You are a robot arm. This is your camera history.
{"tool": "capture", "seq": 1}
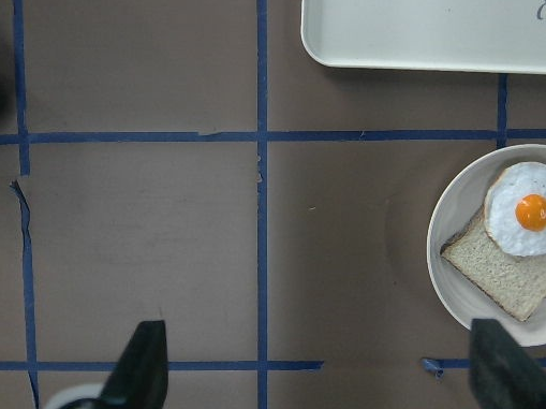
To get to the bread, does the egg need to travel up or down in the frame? Down.
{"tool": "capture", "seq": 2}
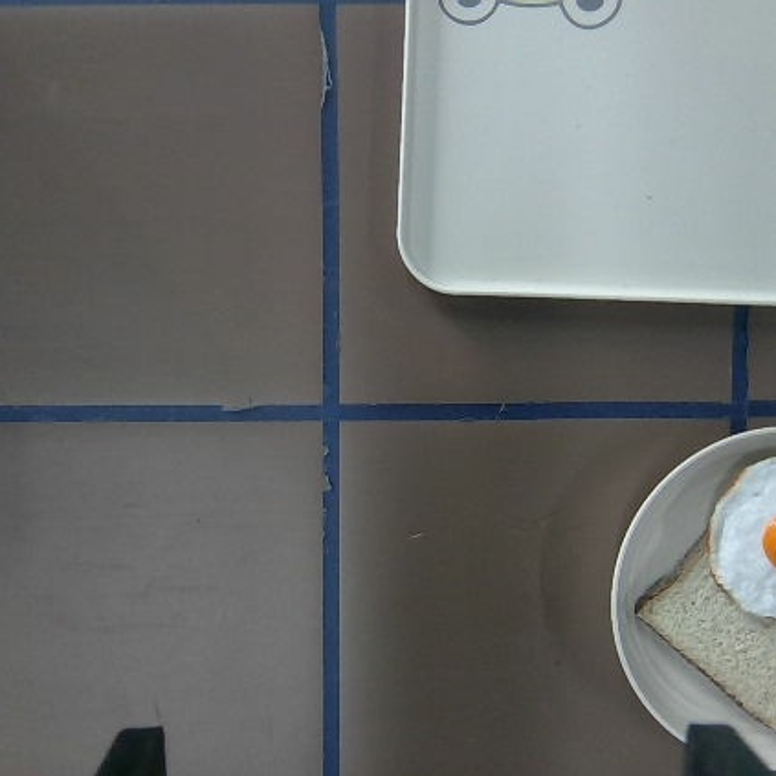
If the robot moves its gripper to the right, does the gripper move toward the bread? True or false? True.
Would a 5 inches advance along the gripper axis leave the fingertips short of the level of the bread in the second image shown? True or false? True.
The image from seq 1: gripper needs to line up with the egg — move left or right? Right.
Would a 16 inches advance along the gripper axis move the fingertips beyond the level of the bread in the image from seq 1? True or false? True.
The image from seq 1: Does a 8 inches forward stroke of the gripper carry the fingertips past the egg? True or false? False.
